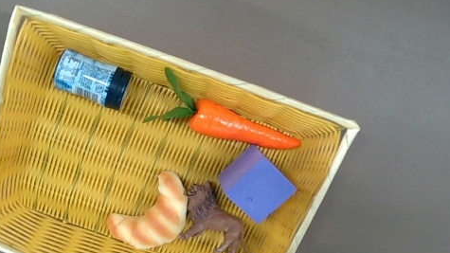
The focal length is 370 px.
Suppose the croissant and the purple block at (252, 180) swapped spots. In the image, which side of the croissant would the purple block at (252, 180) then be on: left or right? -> left
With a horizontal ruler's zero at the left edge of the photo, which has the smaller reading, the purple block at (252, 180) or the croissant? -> the croissant
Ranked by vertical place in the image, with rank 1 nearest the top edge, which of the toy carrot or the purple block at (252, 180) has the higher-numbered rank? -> the purple block
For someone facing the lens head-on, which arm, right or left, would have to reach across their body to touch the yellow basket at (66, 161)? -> left
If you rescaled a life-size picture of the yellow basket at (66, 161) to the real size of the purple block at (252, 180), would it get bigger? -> no
